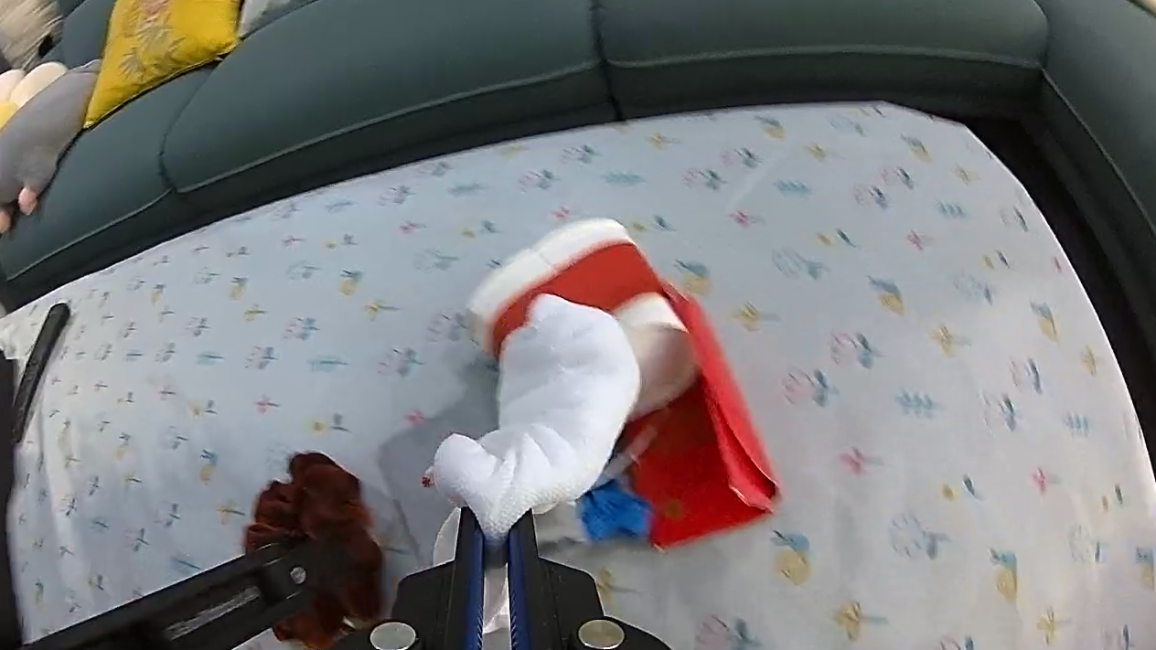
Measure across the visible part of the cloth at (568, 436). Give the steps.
Real size ≈ 3.4 cm
Edge pixels: (498, 393), (608, 461)
Size in the image = sqrt((608 - 498)^2 + (461 - 393)^2) = 129 px
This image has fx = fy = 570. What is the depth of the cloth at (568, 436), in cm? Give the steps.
Distance from the camera = focal length * real size / size in the image = 570 * 3.4 / 129 = 15.0 cm
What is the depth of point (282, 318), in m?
0.331
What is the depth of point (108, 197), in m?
0.812
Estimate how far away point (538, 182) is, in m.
0.323
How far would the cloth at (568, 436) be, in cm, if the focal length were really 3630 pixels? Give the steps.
Distance from the camera = focal length * real size / size in the image = 3630 * 3.4 / 129 = 95.7 cm
